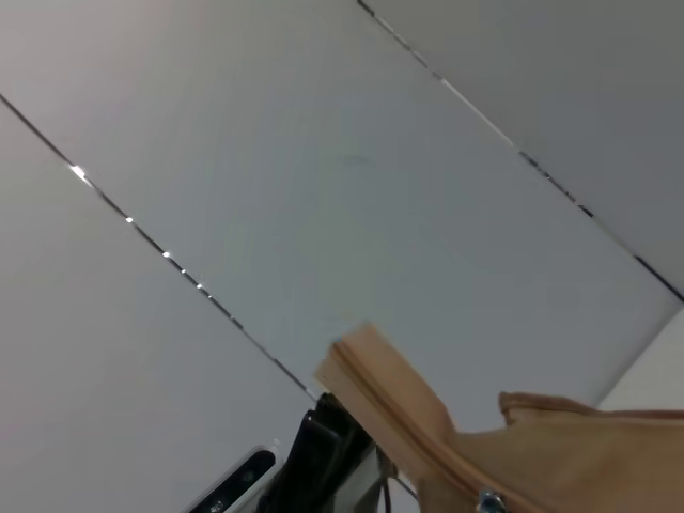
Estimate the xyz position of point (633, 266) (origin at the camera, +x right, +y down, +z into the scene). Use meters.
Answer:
(0.347, 0.011, 0.798)

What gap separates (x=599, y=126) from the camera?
744mm

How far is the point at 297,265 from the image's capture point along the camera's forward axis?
30.37 inches

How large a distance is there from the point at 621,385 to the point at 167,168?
0.597 meters

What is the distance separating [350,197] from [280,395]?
0.250m

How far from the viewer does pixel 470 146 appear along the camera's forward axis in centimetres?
80.1

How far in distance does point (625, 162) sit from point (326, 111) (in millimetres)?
355

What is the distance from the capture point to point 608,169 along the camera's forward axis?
0.763m

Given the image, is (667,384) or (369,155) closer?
(667,384)

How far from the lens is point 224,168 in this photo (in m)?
0.780

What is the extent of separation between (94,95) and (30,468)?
43.3 cm

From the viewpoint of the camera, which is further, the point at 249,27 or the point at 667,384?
the point at 249,27

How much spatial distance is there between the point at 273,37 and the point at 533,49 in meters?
0.311

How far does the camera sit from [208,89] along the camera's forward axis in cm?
79.1

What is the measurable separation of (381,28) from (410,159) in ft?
0.567

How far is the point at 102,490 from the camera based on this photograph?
72.5 cm

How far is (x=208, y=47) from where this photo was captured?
2.614ft

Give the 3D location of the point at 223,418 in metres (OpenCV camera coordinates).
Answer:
(-0.143, 0.184, 0.744)

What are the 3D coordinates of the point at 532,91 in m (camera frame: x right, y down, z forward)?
(0.216, -0.196, 0.767)

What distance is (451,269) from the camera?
78.5 centimetres
